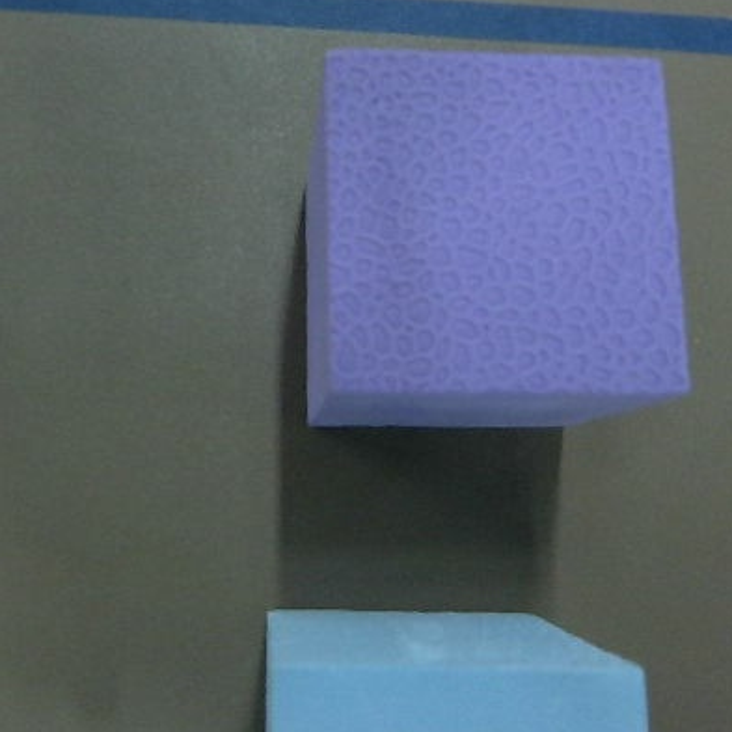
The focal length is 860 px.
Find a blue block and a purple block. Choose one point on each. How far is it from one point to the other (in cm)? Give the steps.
Blue block: at (392, 703), depth: about 13.4 cm
Purple block: at (494, 237), depth: about 14.6 cm
Offset across the image: about 7.6 cm
Depth offset = 14.6 - 13.4 = 1.2 cm
Distance = sqrt(offset across the image^2 + depth offset^2) = sqrt(7.6^2 + 1.2^2) = 7.7 cm
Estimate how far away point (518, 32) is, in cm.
21.8
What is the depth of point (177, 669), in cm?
18.8
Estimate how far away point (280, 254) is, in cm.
20.4
